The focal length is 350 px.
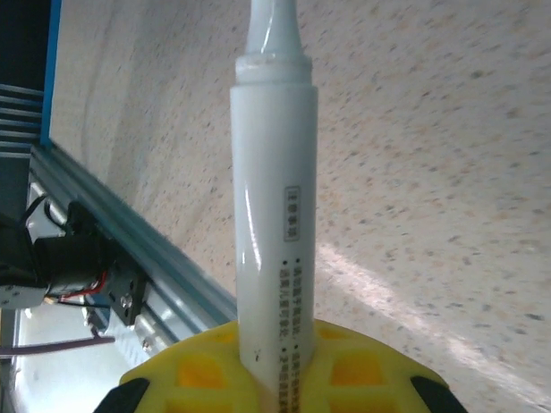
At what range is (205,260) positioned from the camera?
300 millimetres

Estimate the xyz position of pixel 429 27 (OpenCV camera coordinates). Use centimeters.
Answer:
(7.7, -8.9, 17.4)

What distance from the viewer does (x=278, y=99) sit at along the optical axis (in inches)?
2.19

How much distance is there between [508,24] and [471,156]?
0.191ft

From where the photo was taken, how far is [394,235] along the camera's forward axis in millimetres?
190

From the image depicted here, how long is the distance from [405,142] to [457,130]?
25mm

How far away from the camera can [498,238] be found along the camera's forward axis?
0.518 feet

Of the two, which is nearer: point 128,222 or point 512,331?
point 512,331

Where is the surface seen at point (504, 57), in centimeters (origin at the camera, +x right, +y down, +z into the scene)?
(10.1, -6.6, 15.4)

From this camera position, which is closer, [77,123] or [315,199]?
[315,199]

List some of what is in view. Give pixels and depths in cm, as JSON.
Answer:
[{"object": "white pen", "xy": [273, 214], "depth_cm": 6.0}]

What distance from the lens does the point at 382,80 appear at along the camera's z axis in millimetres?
191

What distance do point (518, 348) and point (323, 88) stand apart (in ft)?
0.552

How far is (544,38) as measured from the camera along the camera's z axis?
0.475 ft

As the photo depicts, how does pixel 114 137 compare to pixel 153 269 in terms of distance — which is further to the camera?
pixel 114 137

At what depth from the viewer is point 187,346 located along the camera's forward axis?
7.5 cm

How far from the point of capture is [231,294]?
0.280 metres

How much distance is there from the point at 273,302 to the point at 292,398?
0.070ft
